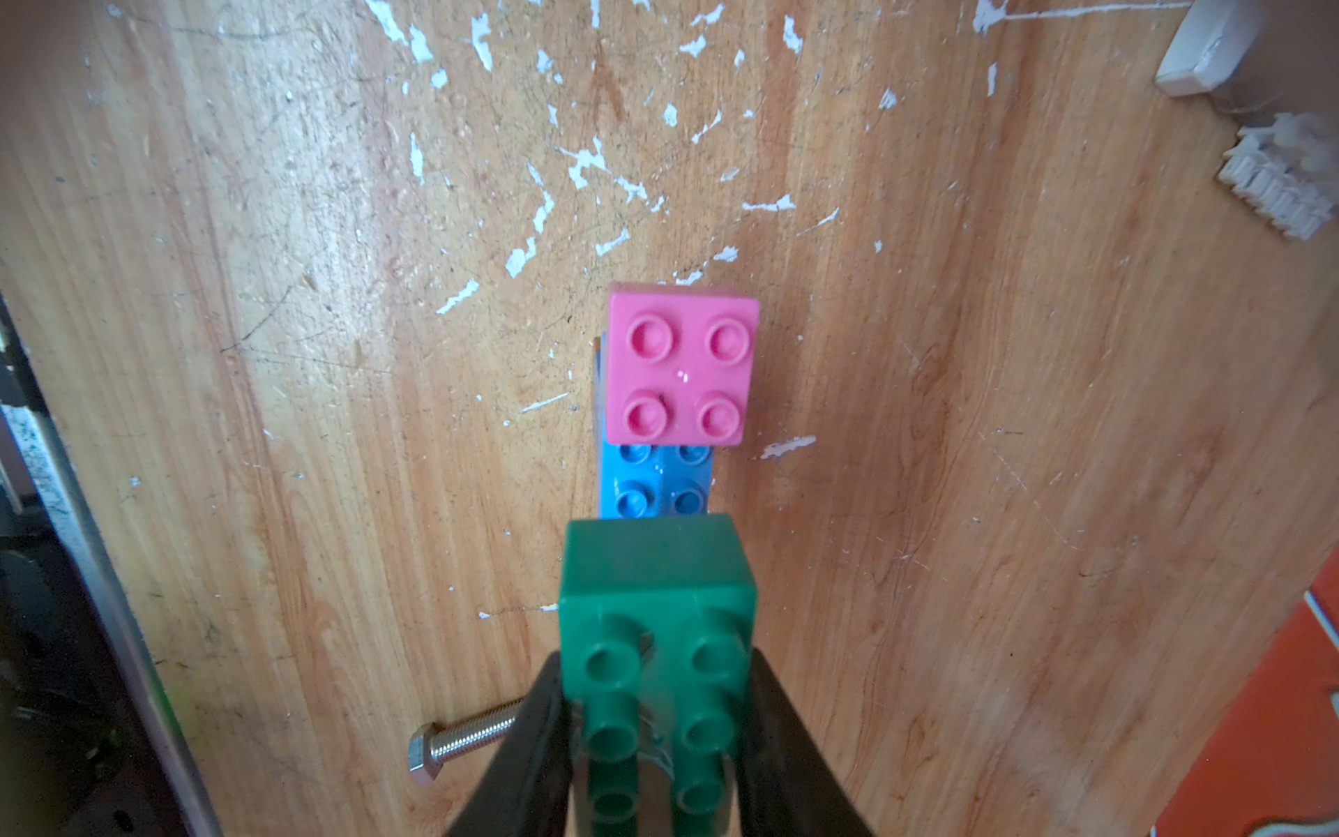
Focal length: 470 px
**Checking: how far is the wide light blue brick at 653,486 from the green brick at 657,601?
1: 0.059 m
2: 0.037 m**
1

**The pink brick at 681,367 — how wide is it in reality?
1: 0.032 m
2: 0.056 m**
1

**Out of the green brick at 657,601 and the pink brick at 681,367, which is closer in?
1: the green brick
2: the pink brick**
1

